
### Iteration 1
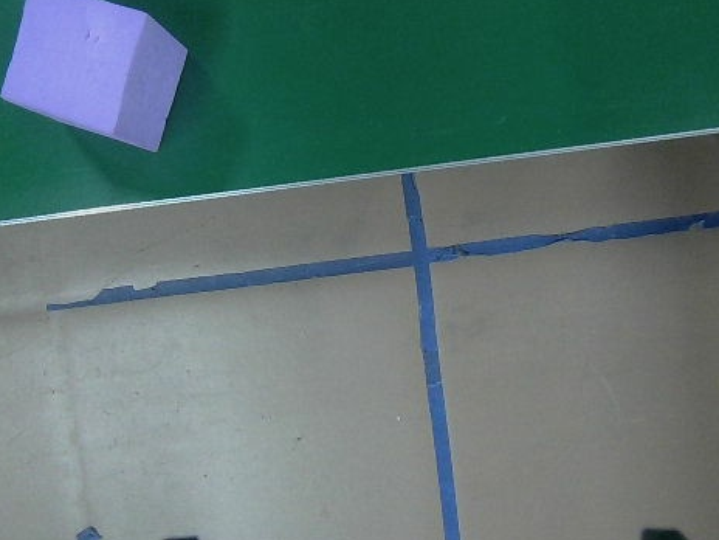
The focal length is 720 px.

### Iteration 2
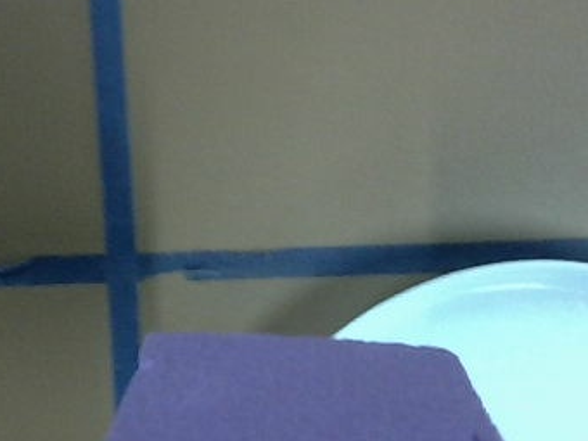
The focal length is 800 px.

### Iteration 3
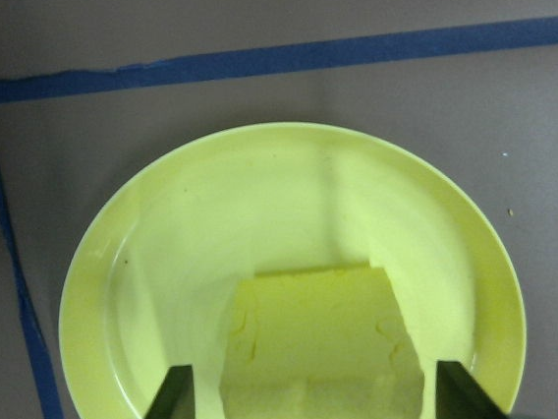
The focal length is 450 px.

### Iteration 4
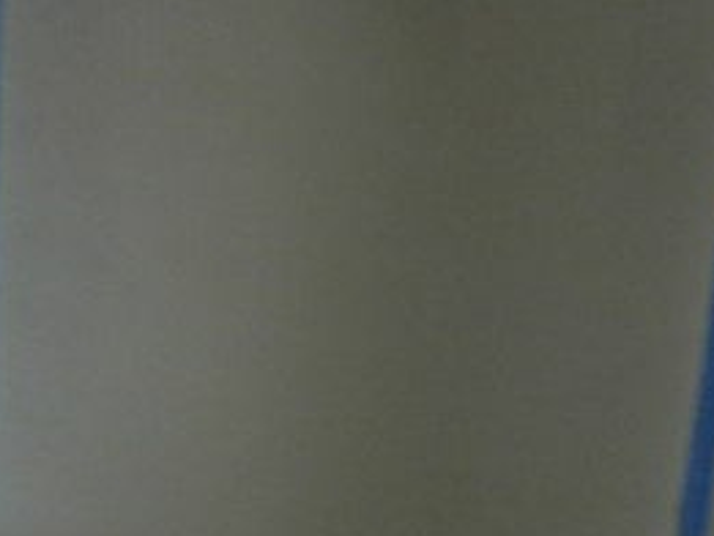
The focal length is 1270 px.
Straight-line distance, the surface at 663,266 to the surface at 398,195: 87 mm.
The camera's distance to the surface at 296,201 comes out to 414 mm.
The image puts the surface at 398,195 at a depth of 407 mm.
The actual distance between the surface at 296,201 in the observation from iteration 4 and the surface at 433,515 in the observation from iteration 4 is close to 113 mm.
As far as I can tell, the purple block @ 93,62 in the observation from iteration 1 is 356 mm from the camera.
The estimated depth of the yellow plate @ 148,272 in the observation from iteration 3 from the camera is 193 mm.
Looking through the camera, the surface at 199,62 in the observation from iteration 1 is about 407 mm away.
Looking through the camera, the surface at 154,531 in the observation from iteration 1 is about 489 mm away.
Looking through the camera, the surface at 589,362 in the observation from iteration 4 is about 403 mm away.
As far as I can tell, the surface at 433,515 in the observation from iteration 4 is 419 mm from the camera.
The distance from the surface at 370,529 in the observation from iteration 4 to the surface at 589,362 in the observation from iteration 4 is 93 mm.
